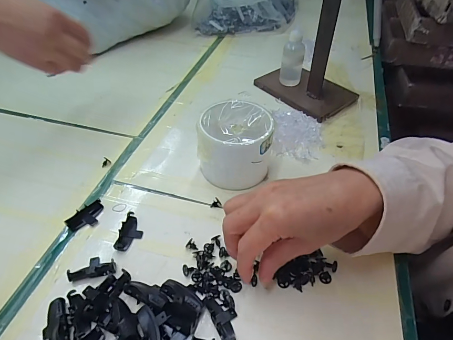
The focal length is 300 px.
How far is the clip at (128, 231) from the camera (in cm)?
31.7
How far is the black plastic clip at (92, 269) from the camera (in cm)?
28.9
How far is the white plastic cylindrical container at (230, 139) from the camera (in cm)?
36.6
